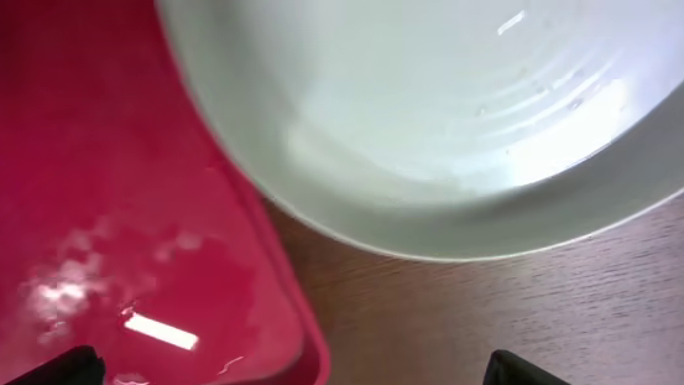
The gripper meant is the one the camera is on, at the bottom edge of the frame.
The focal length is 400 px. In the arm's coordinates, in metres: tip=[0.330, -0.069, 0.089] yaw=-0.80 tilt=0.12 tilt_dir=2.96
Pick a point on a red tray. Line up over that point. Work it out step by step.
Red tray: at (87, 237)
Spot straight below the gripper: (309, 222)
Error right in the image ~ -0.113 m
Error up in the image ~ -0.026 m
Image right, in the arm's axes = (cos(yaw), sin(yaw)) = (cos(-0.80), sin(-0.80)) = (0.697, -0.717)
Image up, in the arm's axes = (-sin(yaw), cos(yaw)) = (0.717, 0.697)
Move = error right * image right + error up * image up = -0.113 * (0.697, -0.717) + (-0.026) * (0.717, 0.697) = (-0.097, 0.063) m
Target = tip + move = (0.330, -0.069) + (-0.097, 0.063) = (0.233, -0.006) m
Length of the move = sqrt((-0.097)**2 + 0.063**2) = 0.116 m
Already lined up (within 0.02 m)? 0.116 >= 0.02, so no
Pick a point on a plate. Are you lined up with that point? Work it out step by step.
Plate: at (460, 130)
Spot straight below the gripper: (309, 222)
Error right in the image ~ 0.056 m
Error up in the image ~ 0.033 m
Image right, in the arm's axes = (cos(yaw), sin(yaw)) = (cos(-0.80), sin(-0.80)) = (0.697, -0.717)
Image up, in the arm's axes = (-sin(yaw), cos(yaw)) = (0.717, 0.697)
Move = error right * image right + error up * image up = 0.056 * (0.697, -0.717) + 0.033 * (0.717, 0.697) = (0.063, -0.017) m
Target = tip + move = (0.330, -0.069) + (0.063, -0.017) = (0.393, -0.086) m
Length of the move = sqrt(0.063**2 + (-0.017)**2) = 0.065 m
Lined up (within 0.02 m)? 0.065 >= 0.02, so no
